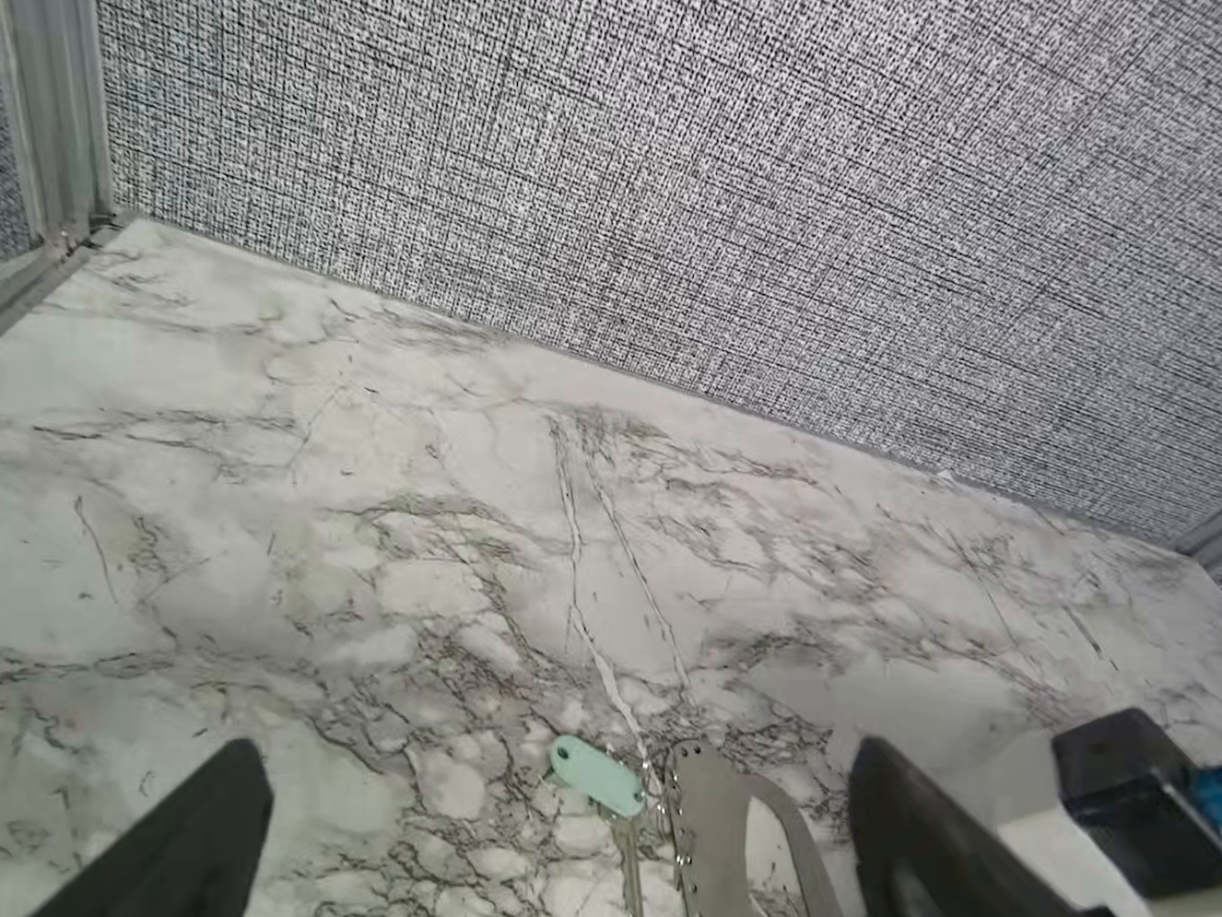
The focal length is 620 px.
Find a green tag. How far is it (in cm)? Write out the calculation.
Pixel: (583, 765)
Endpoints: (552, 746), (643, 804)
Size in pixels = sqrt((643 - 552)^2 + (804 - 746)^2) = 108 px
Real size: about 5.0 cm
Depth = focal length * real size / size in pixels = 620 * 5.0 / 108 = 28.7 cm
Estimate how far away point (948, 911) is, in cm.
6.4
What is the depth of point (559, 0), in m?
0.418
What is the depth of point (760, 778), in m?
0.327
